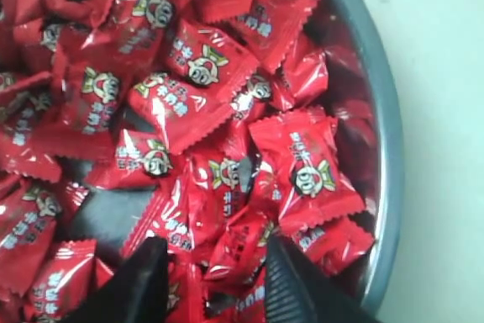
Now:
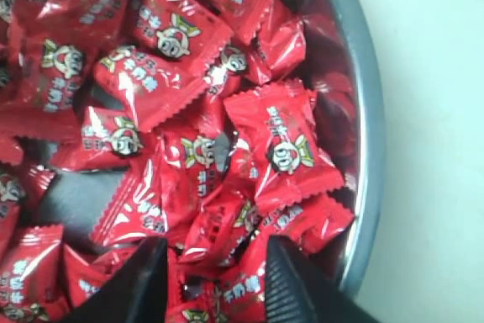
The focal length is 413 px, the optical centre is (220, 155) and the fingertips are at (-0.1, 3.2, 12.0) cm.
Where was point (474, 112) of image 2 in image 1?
out of view
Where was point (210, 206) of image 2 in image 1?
[235, 225]
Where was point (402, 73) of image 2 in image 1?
[419, 100]
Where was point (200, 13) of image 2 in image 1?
[229, 45]
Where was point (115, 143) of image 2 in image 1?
[147, 164]
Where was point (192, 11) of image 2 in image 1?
[221, 42]
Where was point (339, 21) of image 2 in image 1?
[361, 53]
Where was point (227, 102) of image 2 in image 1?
[252, 127]
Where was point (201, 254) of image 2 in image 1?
[225, 272]
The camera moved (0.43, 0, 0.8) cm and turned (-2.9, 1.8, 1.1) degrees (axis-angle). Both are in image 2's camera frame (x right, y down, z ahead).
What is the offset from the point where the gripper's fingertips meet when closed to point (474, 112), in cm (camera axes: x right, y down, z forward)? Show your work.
In image 1: out of view, so can't triangulate
Depth ≈ 17.9 cm
Right of the camera = (x - centre x) · depth / focal length = (474 - 220) · 17.9 / 413 = 11.0 cm
Down from the camera = (y - centre y) · depth / focal length = (112 - 155) · 17.9 / 413 = -1.9 cm
From the fingertips = (right, down, depth) - fingertips = (11.0, -1.9, 17.9) - (-0.1, 3.2, 12.0) = (11.1, -5.1, 5.9) cm
Would closing now pinch that exact spot? no
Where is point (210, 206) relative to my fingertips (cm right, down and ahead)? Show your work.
In image 1: (235, 225)
Lens distortion: small
Without the rotation = (235, 225) rotated by (2.9, -1.8, -1.1) degrees = (223, 203)
Disparity in x = 223 - 210 = 13 px
Pixels from centre = 223 - 220 = 3 px
Depth = (focal length · move right - pixels from centre · move ahead) / disparity = (413 · 0.43 - 3 · 0.8) / 13 = (177.59 - 2.4) / 13 = 175.19 / 13 = 13.5 cm
Right of the camera = (x - centre x) · depth / focal length = (210 - 220) · 13.5 / 413 = -0.3 cm
Down from the camera = (y - centre y) · depth / focal length = (206 - 155) · 13.5 / 413 = 1.7 cm
From the fingertips = (right, down, depth) - fingertips = (-0.3, 1.7, 13.5) - (-0.1, 3.2, 12.0) = (-0.2, -1.5, 1.5) cm
Would closing now pinch that exact spot? no
